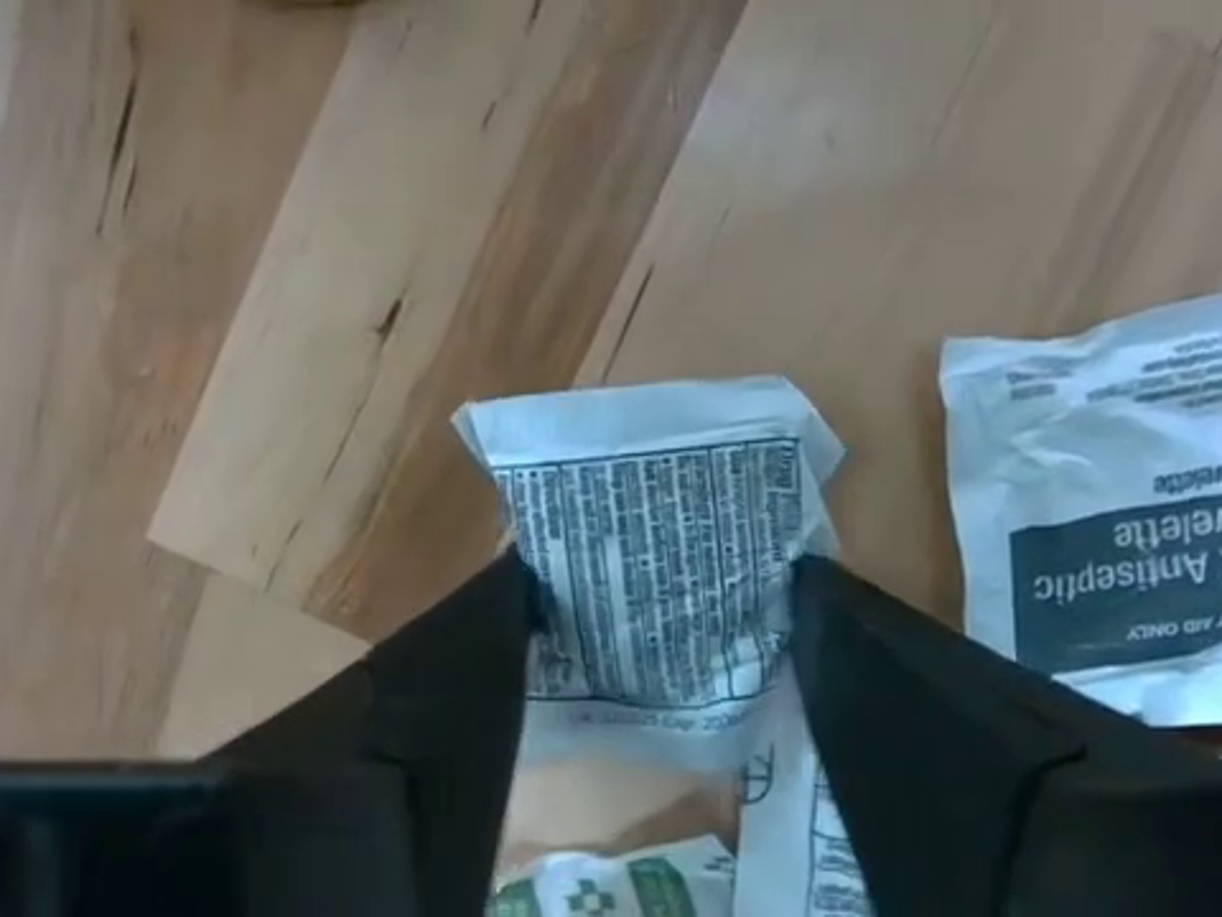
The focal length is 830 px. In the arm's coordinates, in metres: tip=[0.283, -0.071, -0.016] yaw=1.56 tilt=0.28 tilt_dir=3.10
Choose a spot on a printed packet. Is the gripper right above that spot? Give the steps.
Printed packet: at (525, 520)
Going straight down, the gripper lands at: (660, 608)
Error right in the image ~ -0.017 m
Error up in the image ~ 0.014 m
Image right, in the arm's axes = (cos(yaw), sin(yaw)) = (cos(1.56), sin(1.56)) = (0.011, 1.000)
Image up, in the arm's axes = (-sin(yaw), cos(yaw)) = (-1.000, 0.011)
Move = error right * image right + error up * image up = -0.017 * (0.011, 1.000) + 0.014 * (-1.000, 0.011) = (-0.014, -0.017) m
Target = tip + move = (0.283, -0.071) + (-0.014, -0.017) = (0.269, -0.088) m
Length of the move = sqrt((-0.014)**2 + (-0.017)**2) = 0.022 m
Lined up (within 0.02 m)? 0.022 >= 0.02, so no
